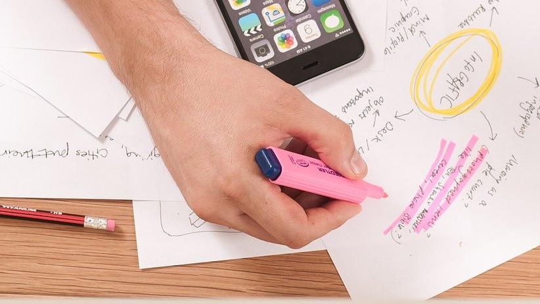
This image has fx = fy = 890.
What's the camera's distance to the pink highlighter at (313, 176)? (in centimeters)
53.0 centimeters
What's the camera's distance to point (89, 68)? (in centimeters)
61.7 centimeters
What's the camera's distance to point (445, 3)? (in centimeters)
62.9 centimeters
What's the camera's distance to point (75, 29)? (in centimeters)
62.1 centimeters
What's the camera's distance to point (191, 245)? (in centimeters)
59.7 centimeters
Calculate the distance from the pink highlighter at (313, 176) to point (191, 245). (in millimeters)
111 millimeters
